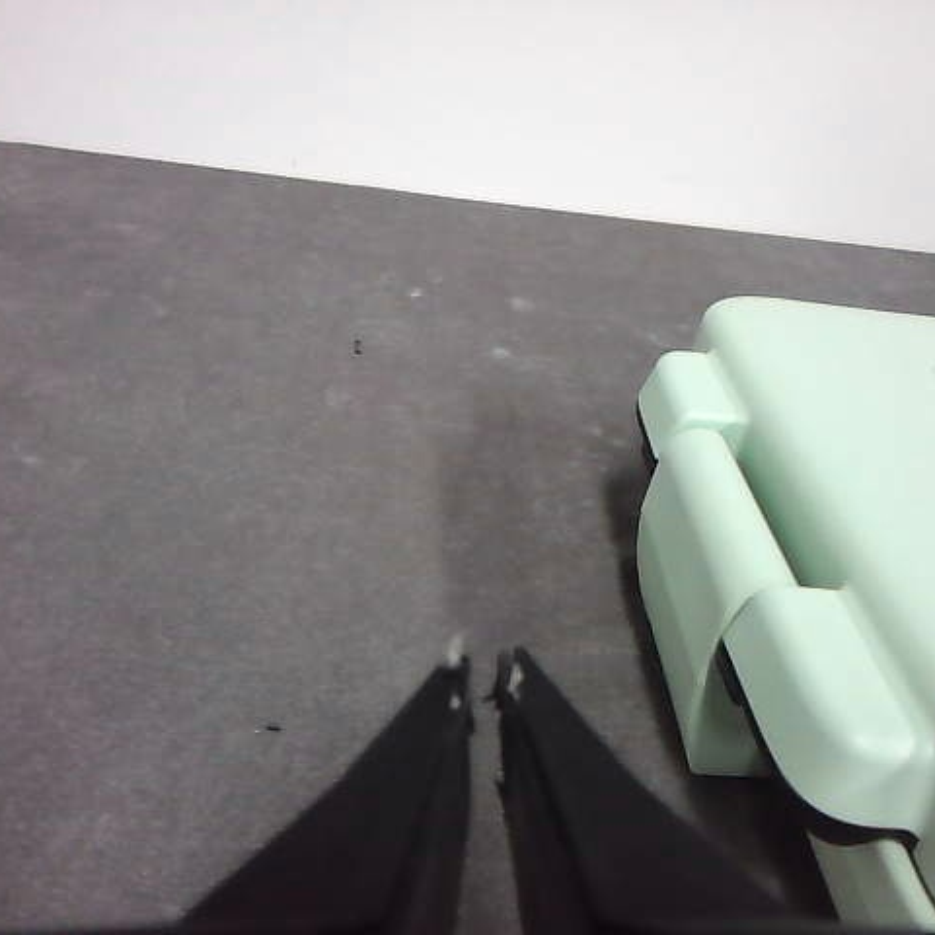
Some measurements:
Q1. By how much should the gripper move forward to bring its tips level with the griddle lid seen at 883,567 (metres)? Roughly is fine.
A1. 0.08 metres

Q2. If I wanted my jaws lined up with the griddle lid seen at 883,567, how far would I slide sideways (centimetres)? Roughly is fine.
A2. right 9 centimetres

